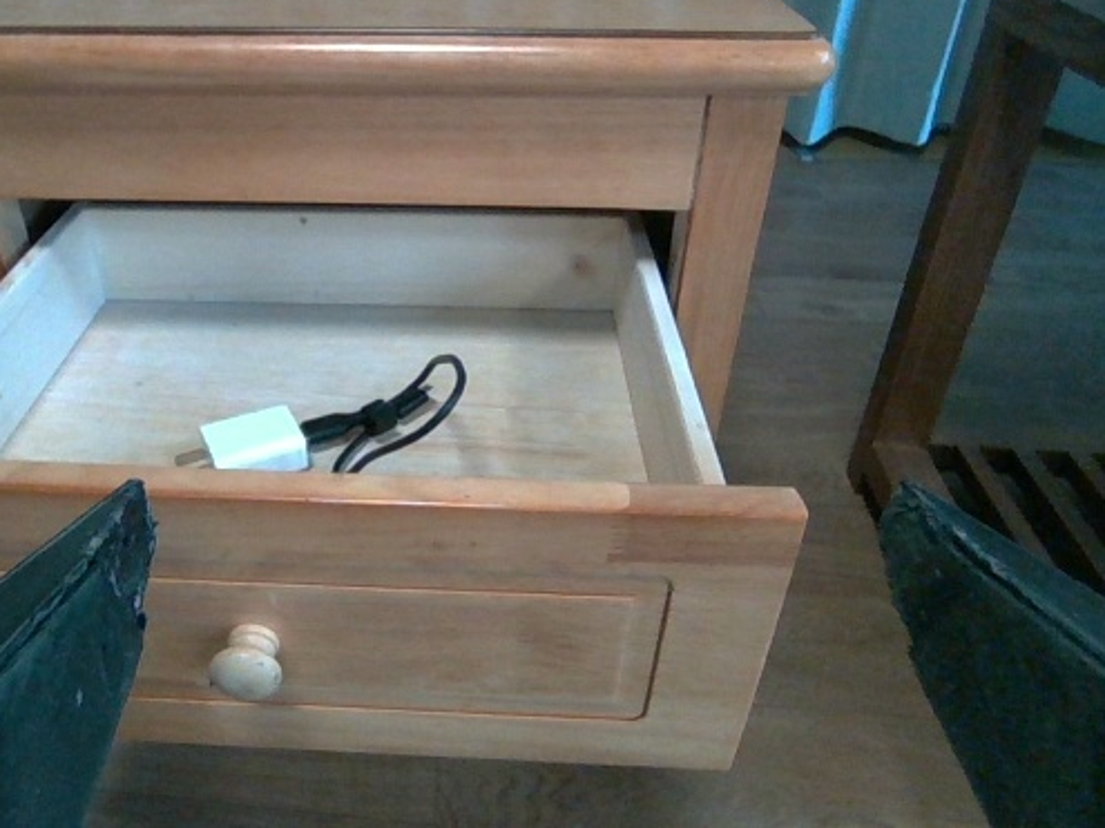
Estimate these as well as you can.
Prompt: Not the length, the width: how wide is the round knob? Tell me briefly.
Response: My estimate is 2.4 cm.

